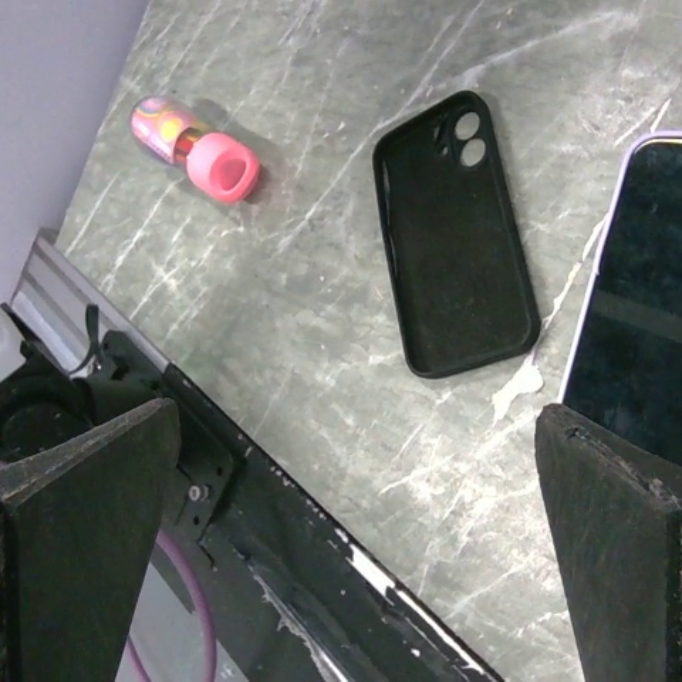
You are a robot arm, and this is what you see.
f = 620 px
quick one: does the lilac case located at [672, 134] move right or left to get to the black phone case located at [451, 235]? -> left
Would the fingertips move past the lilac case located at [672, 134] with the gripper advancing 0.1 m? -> no
